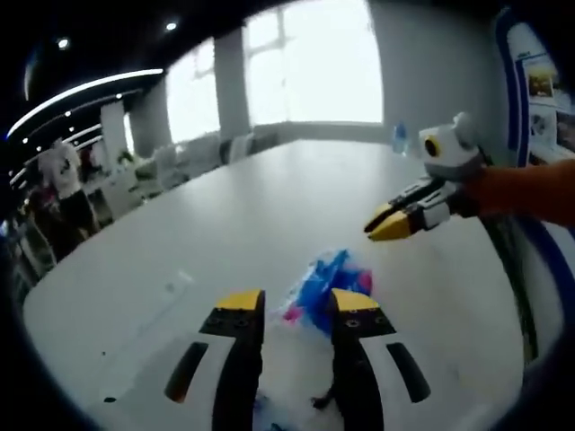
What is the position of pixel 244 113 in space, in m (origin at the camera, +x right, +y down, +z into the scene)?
(-0.709, -1.363, 2.380)

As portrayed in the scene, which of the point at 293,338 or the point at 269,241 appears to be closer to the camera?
the point at 293,338

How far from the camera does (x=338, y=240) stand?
367 millimetres

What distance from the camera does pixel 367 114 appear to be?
5.801ft

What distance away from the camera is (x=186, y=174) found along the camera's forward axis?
206.6 cm

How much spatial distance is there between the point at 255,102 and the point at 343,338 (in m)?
2.781

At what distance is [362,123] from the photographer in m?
1.815

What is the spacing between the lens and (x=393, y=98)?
4.921 ft

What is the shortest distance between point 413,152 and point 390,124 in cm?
67.1

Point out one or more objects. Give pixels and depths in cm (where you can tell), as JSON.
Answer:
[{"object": "thin black cable", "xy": [321, 399]}, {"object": "white table", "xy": [225, 233], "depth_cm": 41.1}, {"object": "small bottle", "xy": [400, 136], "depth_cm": 108.5}, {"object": "orange sleeve", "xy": [525, 190]}]

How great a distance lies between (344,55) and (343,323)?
7.589 ft

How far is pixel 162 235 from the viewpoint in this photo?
412mm

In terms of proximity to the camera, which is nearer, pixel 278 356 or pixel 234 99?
pixel 278 356

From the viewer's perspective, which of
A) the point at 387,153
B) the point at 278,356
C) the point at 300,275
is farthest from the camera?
the point at 387,153

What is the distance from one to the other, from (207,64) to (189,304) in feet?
11.734

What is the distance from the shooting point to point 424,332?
16.5 centimetres

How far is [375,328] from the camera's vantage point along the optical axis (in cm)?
6.9

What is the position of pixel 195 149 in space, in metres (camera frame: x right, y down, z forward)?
(-1.224, -0.746, 2.031)
